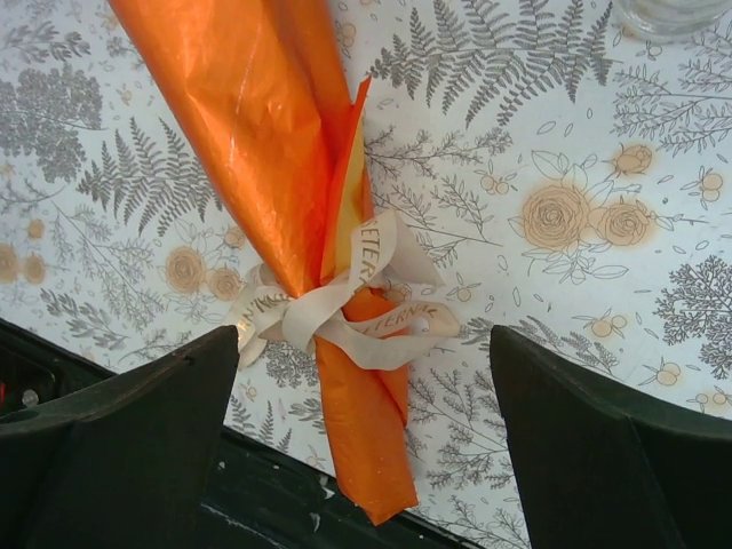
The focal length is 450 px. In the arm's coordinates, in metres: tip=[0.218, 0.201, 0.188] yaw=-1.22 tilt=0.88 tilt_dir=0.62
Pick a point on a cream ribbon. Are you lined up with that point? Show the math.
Cream ribbon: pixel (265, 315)
Spot straight below the gripper: (428, 305)
Offset right in the image ≈ -0.085 m
Offset up in the image ≈ -0.005 m
Image right, in the arm's axes = (cos(yaw), sin(yaw)) = (cos(-1.22), sin(-1.22)) = (0.344, -0.939)
Image up, in the arm's axes = (-sin(yaw), cos(yaw)) = (0.939, 0.344)
Move = offset right × image right + offset up × image up = -0.085 × (0.344, -0.939) + (-0.005) × (0.939, 0.344) = (-0.034, 0.078) m
Goal = tip + move = (0.218, 0.201) + (-0.034, 0.078) = (0.184, 0.279) m
Distance to move = √((-0.034)² + 0.078²) = 0.085 m
Lined up (within 0.02 m)? 0.085 ≥ 0.02, so no
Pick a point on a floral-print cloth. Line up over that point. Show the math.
Floral-print cloth: pixel (547, 148)
Spot straight below the gripper: (428, 305)
Offset right in the image ≈ 0.068 m
Offset up in the image ≈ 0.099 m
Image right, in the arm's axes = (cos(yaw), sin(yaw)) = (cos(-1.22), sin(-1.22)) = (0.344, -0.939)
Image up, in the arm's axes = (-sin(yaw), cos(yaw)) = (0.939, 0.344)
Move = offset right × image right + offset up × image up = 0.068 × (0.344, -0.939) + 0.099 × (0.939, 0.344) = (0.116, -0.030) m
Goal = tip + move = (0.218, 0.201) + (0.116, -0.030) = (0.334, 0.171) m
Distance to move = √(0.116² + (-0.030)²) = 0.120 m
Lined up already (within 0.02 m)? 0.120 ≥ 0.02, so no
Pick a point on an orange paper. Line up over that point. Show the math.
Orange paper: pixel (247, 73)
Spot straight below the gripper: (428, 305)
Offset right in the image ≈ -0.083 m
Offset up in the image ≈ 0.122 m
Image right, in the arm's axes = (cos(yaw), sin(yaw)) = (cos(-1.22), sin(-1.22)) = (0.344, -0.939)
Image up, in the arm's axes = (-sin(yaw), cos(yaw)) = (0.939, 0.344)
Move = offset right × image right + offset up × image up = -0.083 × (0.344, -0.939) + 0.122 × (0.939, 0.344) = (0.086, 0.120) m
Goal = tip + move = (0.218, 0.201) + (0.086, 0.120) = (0.304, 0.321) m
Distance to move = √(0.086² + 0.120²) = 0.148 m
Lined up already (within 0.02 m)? 0.148 ≥ 0.02, so no
